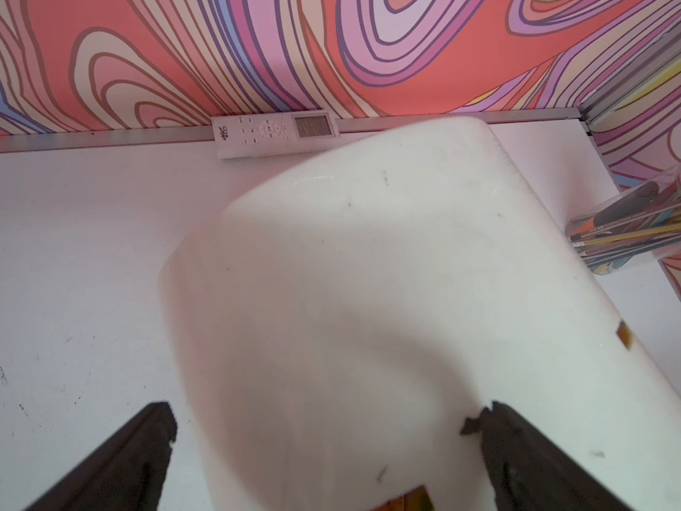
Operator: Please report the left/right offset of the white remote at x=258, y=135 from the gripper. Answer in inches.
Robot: Close to 3.1 in left.
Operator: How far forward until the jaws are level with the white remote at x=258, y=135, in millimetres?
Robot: 340 mm or so.
